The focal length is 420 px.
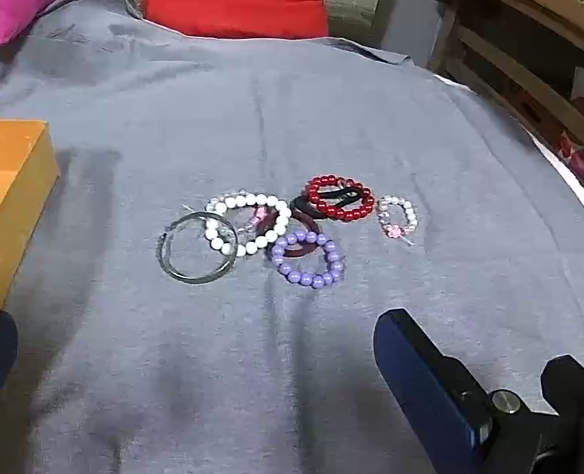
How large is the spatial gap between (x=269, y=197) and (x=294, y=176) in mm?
61

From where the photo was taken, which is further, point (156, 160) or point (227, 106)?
point (227, 106)

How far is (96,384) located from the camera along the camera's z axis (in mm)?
234

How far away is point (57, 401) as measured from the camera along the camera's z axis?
0.716ft

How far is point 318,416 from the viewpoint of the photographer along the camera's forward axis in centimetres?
25.2

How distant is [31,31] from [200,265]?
49.2cm

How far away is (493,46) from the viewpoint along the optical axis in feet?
3.09

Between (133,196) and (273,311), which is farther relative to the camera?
(133,196)

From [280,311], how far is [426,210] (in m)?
0.20

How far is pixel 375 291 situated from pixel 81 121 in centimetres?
37.0

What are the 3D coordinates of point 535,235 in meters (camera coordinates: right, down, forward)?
(0.289, 0.006, 0.433)

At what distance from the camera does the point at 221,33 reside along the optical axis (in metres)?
0.76

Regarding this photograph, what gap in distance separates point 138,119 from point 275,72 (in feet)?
0.81

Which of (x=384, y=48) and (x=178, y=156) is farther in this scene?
(x=384, y=48)

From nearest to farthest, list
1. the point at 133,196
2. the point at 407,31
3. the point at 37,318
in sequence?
the point at 37,318, the point at 133,196, the point at 407,31

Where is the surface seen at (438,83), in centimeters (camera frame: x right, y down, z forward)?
(27.1, -25.9, 68.3)

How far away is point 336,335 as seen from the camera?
0.30 m

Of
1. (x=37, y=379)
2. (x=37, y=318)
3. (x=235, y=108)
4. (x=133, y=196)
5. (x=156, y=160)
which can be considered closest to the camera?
(x=37, y=379)

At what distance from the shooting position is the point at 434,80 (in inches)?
27.46

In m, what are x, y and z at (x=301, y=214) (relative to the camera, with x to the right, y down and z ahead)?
(0.008, -0.019, 0.369)

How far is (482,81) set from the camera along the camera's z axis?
1068 millimetres

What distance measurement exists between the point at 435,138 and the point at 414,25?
76.3 centimetres

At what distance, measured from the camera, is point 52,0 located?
20.31 inches
